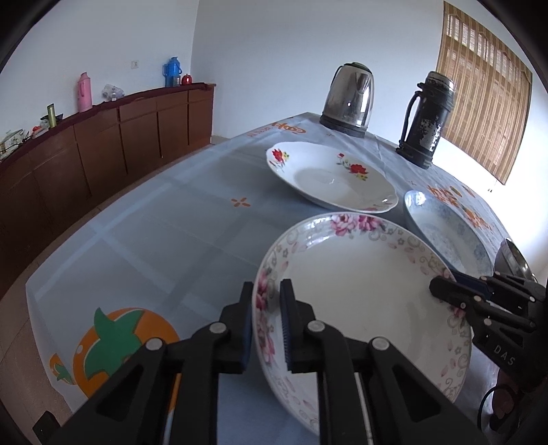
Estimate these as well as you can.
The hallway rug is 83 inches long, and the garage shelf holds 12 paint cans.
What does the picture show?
A black gripper is at a large white plate on a cloth-covered table, with other dishes and metallic containers behind it and a brown cabinet along the wall.

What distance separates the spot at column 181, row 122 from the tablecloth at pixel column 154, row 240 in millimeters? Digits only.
2145

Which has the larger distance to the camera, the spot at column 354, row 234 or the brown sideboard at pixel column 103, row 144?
brown sideboard at pixel column 103, row 144

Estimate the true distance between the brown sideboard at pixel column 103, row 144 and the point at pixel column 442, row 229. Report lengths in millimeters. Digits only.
1916

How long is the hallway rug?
The hallway rug is 83 inches long.

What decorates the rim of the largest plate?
It has a pink and red floral pattern.

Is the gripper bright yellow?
No, it's black.

